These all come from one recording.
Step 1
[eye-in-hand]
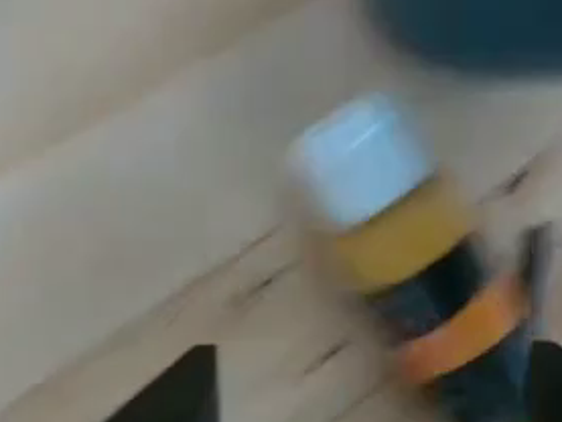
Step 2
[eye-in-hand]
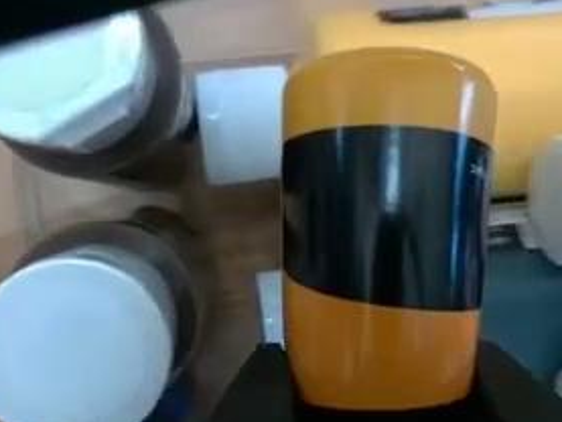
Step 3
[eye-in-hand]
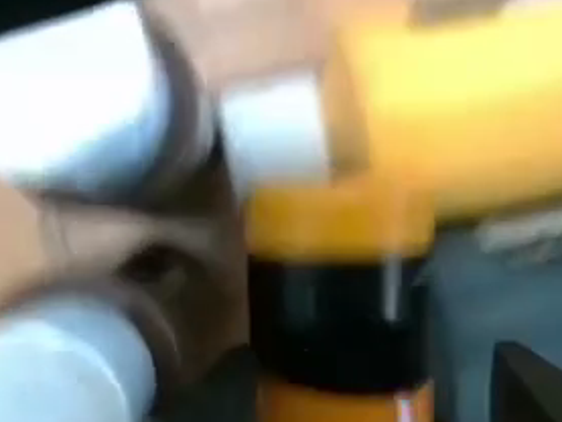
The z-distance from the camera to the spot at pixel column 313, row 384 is 0.099 m.
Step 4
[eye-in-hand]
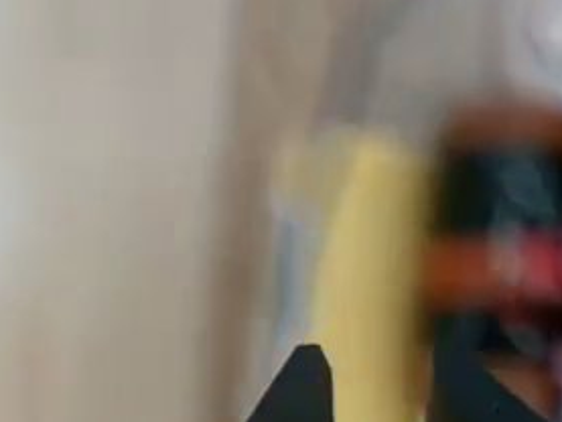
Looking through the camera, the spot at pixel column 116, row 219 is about 0.201 m away.
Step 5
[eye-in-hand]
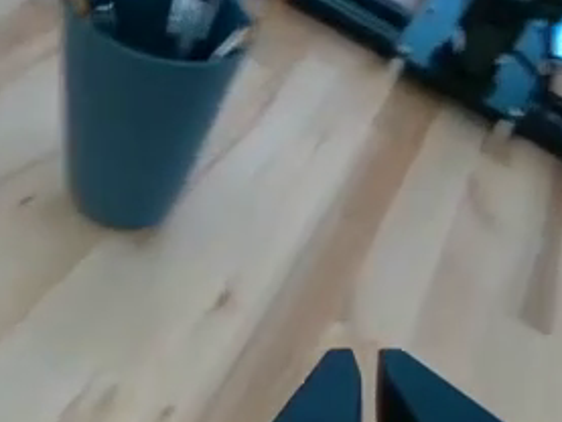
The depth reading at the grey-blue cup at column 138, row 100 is 0.287 m.
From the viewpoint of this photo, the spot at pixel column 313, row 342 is 0.355 m away.
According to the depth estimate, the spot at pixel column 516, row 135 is 0.580 m from the camera.
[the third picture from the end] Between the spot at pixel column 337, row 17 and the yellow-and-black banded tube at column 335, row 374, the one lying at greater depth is the spot at pixel column 337, row 17.
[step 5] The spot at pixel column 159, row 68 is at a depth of 0.275 m.
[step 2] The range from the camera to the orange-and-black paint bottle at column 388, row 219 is 0.082 m.
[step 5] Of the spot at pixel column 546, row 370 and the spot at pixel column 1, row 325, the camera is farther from the spot at pixel column 546, row 370.
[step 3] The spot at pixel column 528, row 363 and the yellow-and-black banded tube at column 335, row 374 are 0.029 m apart.
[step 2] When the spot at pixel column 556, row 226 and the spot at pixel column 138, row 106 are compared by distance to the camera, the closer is the spot at pixel column 138, row 106.
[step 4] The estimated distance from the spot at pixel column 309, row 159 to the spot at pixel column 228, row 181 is 0.028 m.
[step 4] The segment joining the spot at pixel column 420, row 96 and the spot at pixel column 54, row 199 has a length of 0.126 m.
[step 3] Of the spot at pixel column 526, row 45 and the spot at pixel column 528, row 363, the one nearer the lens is the spot at pixel column 528, row 363.
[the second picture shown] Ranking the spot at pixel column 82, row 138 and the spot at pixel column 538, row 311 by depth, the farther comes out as the spot at pixel column 538, row 311.
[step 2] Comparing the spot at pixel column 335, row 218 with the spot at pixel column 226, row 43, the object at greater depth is the spot at pixel column 226, row 43.
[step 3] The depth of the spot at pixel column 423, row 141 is 0.117 m.
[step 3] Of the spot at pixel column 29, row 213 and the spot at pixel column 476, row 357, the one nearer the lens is the spot at pixel column 476, row 357.
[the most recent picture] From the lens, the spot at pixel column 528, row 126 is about 0.575 m away.
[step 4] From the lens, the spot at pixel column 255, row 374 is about 0.208 m away.
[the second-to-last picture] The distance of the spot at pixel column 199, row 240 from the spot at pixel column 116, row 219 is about 0.026 m.
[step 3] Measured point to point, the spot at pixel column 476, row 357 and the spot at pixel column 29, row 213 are 0.123 m apart.
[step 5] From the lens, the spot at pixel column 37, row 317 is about 0.314 m away.
